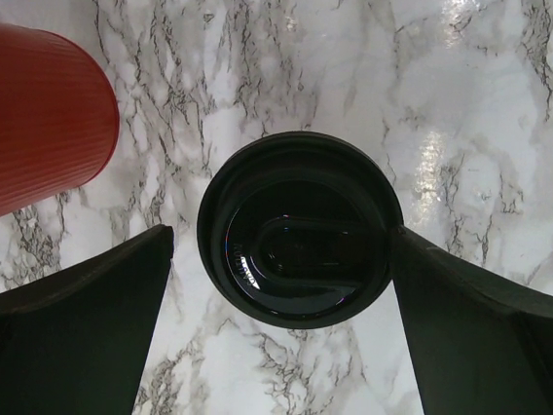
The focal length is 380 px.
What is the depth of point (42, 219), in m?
0.274
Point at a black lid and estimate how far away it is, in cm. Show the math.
Location: (298, 212)
Edge pixels: (275, 324), (320, 134)
Apparent size = √((320 − 275)² + (324 − 134)²) = 195 px
Physical size ≈ 8.2 cm
Depth = focal length × physical size / apparent size = 380 × 8.2 / 195 = 16.0 cm
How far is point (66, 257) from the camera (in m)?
0.280
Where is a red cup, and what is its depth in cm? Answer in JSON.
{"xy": [50, 107], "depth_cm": 19.1}
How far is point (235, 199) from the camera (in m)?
0.154
